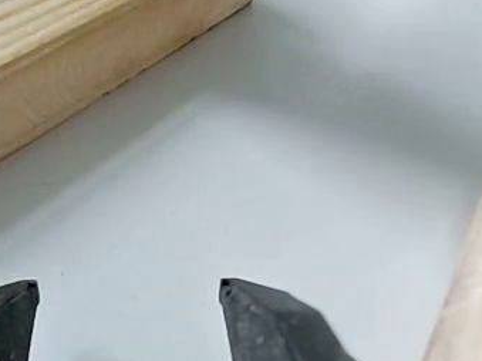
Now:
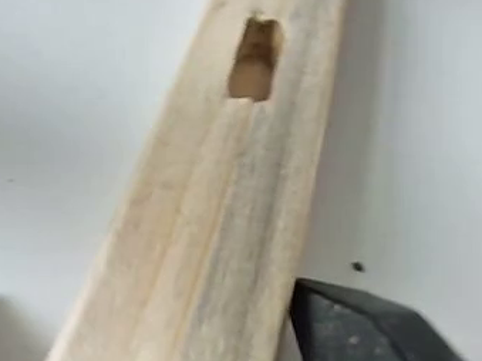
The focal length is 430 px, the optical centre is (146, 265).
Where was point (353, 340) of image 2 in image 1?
on the gripper
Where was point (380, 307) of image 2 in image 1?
on the gripper
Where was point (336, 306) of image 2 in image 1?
on the gripper
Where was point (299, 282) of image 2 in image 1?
on the gripper
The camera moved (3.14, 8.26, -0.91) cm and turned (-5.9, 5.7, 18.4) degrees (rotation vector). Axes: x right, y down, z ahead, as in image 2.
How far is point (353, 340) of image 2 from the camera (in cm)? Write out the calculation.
Match in image 1: it moves with the camera, so can't triangulate
Estimated depth ≈ 6.9 cm
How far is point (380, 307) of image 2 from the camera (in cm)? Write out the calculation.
Match in image 1: it moves with the camera, so can't triangulate
Estimated depth ≈ 7.0 cm
